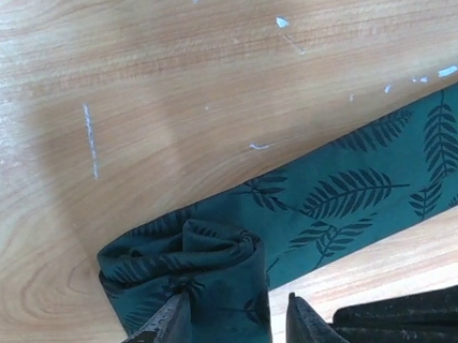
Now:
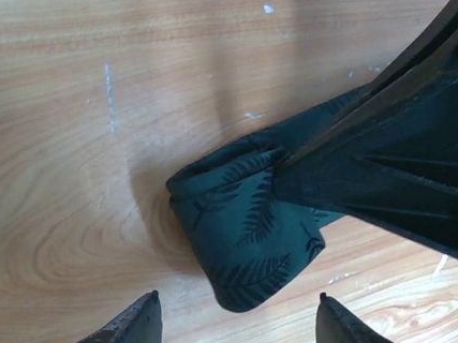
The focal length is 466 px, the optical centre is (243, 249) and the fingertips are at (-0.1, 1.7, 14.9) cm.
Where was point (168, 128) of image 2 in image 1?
[159, 166]
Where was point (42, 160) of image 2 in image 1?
[23, 207]
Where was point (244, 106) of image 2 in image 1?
[248, 137]
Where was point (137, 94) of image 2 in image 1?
[122, 134]
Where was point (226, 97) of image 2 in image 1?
[227, 128]
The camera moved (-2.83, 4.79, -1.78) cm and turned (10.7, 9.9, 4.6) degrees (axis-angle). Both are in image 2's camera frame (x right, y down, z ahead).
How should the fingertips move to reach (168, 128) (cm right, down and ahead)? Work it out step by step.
In image 1: (159, 166)
Lens distortion: small
With the camera's turn undone = (159, 166) rotated by (-10.7, -9.9, -4.6) degrees = (71, 263)
Shift in y = 263 - 128 = 135 px
Pixels from centre = 263 - 249 = 14 px
Depth = (focal length × move down - pixels from centre × move ahead) / shift = (466 × 4.79 - 14 × (-1.78)) / 135 = (2232.14 - (-24.92)) / 135 = 2257.06 / 135 = 16.7 cm
Right of the camera = (x - centre x) × depth / focal length = (168 - 243) × 16.7 / 466 = -2.7 cm
Down from the camera = (y - centre y) × depth / focal length = (128 - 249) × 16.7 / 466 = -4.3 cm
From the fingertips = (right, down, depth) - fingertips = (-2.7, -4.3, 16.7) - (-0.1, 1.7, 14.9) = (-2.6, -6.0, 1.8) cm
Between the fingers? no
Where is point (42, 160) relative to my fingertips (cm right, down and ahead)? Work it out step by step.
In image 1: (23, 207)
Lens distortion: small
With the camera's turn undone = (23, 207) rotated by (-10.7, -9.9, -4.6) degrees = (-86, 318)
Shift in y = 318 - 160 = 158 px
Pixels from centre = 318 - 249 = 69 px
Depth = (focal length × move down - pixels from centre × move ahead) / shift = (466 × 4.79 - 69 × (-1.78)) / 158 = (2232.14 - (-122.82)) / 158 = 2354.96 / 158 = 14.9 cm
Right of the camera = (x - centre x) × depth / focal length = (42 - 243) × 14.9 / 466 = -6.4 cm
Down from the camera = (y - centre y) × depth / focal length = (160 - 249) × 14.9 / 466 = -2.8 cm
From the fingertips = (right, down, depth) - fingertips = (-6.4, -2.8, 14.9) - (-0.1, 1.7, 14.9) = (-6.3, -4.5, 0.0) cm
Between the fingers? no
